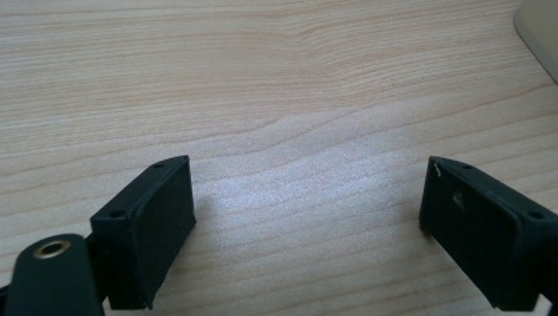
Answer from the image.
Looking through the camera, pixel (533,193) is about 10.8cm away.
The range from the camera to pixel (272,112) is 12.4cm.
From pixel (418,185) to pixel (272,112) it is 6.3cm.
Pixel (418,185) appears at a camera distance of 11.0cm.
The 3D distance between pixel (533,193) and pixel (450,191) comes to 5.7cm.
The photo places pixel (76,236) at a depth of 6.2cm.
